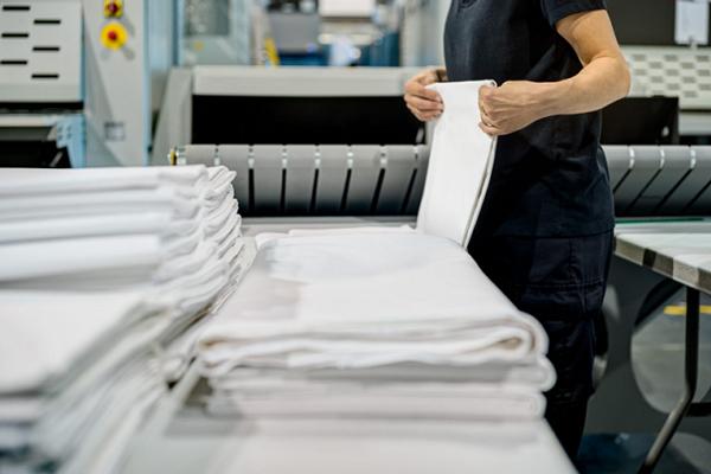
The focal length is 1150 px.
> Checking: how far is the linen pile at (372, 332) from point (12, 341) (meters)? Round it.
Somewhere around 0.4 metres.
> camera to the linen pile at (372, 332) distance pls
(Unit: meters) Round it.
That's 1.5 metres.
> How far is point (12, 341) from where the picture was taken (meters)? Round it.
Somewhere near 1.3 metres.
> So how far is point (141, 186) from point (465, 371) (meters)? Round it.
Straight line: 0.5 metres.
